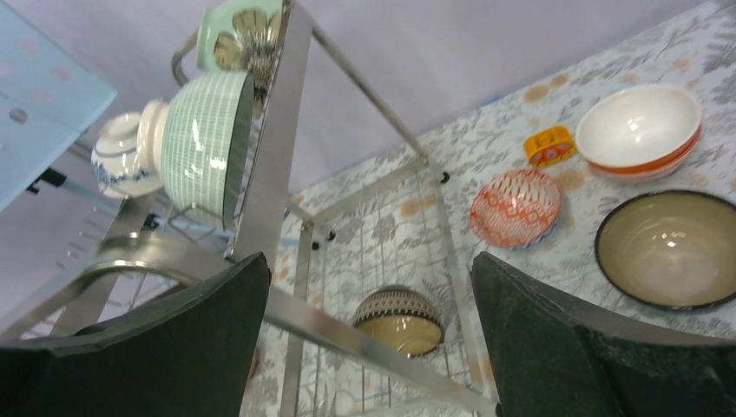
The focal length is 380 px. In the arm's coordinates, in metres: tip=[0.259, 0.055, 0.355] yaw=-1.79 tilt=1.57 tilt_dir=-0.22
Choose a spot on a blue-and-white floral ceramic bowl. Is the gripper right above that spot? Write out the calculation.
Blue-and-white floral ceramic bowl: at (128, 180)
Spot straight below the gripper: (587, 415)
Error right in the picture ≈ -0.304 m
Error up in the picture ≈ 0.202 m
Picture right, in the arm's axes = (cos(yaw), sin(yaw)) = (cos(-1.79), sin(-1.79)) = (-0.217, -0.976)
Picture up, in the arm's axes = (-sin(yaw), cos(yaw)) = (0.976, -0.217)
Move = error right · picture right + error up · picture up = -0.304 · (-0.217, -0.976) + 0.202 · (0.976, -0.217) = (0.263, 0.253) m
Goal = tip + move = (0.259, 0.055) + (0.263, 0.253) = (0.522, 0.308) m
Distance to move = √(0.263² + 0.253²) = 0.365 m
Lined up (within 0.02 m)? 0.365 ≥ 0.02, so no
